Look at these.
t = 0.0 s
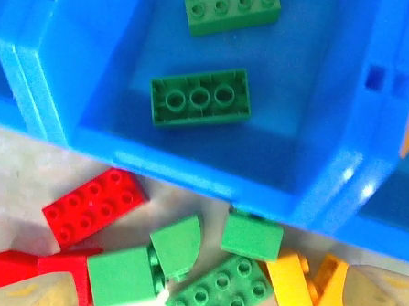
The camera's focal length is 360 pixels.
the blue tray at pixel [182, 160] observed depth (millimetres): 199
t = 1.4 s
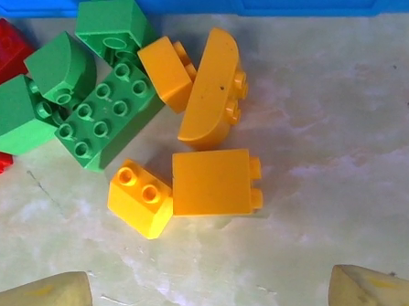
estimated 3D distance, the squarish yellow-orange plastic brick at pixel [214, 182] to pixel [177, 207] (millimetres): 22
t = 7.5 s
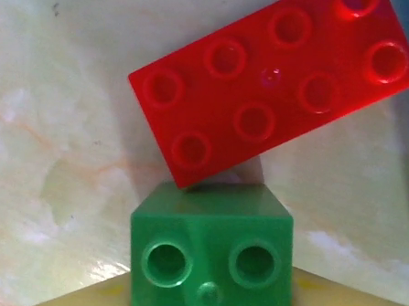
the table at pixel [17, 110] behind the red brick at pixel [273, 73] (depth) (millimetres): 28
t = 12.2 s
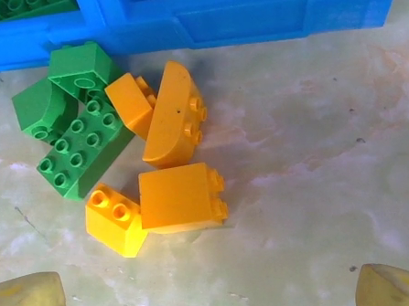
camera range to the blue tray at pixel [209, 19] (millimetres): 198
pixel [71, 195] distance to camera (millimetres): 226
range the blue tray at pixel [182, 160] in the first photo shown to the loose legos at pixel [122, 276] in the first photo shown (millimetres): 83
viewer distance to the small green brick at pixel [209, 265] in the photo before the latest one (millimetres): 69
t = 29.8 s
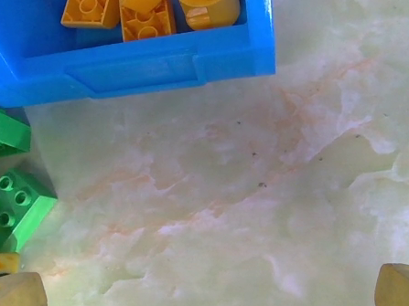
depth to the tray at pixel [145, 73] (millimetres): 198
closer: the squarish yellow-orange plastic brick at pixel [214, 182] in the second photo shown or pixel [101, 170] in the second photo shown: squarish yellow-orange plastic brick at pixel [214, 182] in the second photo shown
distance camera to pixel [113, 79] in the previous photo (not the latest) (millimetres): 231
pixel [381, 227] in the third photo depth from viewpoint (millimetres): 104
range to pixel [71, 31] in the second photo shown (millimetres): 245
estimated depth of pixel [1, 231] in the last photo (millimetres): 215
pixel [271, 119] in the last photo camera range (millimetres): 220
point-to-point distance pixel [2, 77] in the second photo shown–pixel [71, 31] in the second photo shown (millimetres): 55
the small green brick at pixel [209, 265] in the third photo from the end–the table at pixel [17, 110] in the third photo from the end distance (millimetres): 82
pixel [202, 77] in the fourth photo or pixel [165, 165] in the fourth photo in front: pixel [165, 165] in the fourth photo
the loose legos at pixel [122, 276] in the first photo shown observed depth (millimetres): 217
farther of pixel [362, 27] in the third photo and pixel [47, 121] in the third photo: pixel [47, 121] in the third photo
